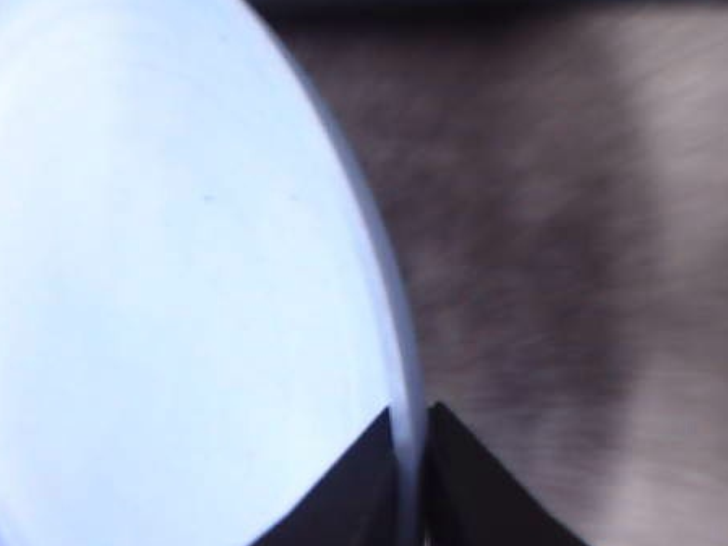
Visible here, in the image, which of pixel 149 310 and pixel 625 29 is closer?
pixel 625 29

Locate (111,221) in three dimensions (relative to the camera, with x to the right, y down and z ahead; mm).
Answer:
(-59, -12, 175)

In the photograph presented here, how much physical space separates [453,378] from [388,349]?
0.07 m

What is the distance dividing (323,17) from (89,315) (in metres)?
0.10

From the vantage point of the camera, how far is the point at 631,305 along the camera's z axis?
14.4 centimetres

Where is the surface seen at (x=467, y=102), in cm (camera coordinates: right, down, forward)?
(2.4, -3.9, 16.6)

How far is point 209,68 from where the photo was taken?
0.14 metres

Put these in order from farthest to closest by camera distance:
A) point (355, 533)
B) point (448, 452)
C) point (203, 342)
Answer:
1. point (203, 342)
2. point (448, 452)
3. point (355, 533)

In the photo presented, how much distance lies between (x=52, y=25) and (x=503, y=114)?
0.10 meters

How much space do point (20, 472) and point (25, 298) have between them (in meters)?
0.05

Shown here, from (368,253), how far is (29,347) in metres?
0.14

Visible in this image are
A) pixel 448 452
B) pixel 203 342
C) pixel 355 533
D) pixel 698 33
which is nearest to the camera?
pixel 355 533

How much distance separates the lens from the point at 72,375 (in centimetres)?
19.5

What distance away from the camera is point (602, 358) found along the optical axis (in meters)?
0.15

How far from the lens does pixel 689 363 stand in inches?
5.40

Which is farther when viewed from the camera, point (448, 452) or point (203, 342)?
point (203, 342)

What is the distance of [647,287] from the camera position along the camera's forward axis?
0.14 m

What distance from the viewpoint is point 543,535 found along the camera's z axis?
81 mm

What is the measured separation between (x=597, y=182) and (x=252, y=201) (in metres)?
0.07

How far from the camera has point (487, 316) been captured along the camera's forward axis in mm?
163

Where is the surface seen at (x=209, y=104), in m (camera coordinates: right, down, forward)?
(-0.030, -0.033, 0.146)

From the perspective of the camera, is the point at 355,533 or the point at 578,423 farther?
the point at 578,423

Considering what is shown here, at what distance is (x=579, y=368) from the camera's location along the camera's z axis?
15.0 cm
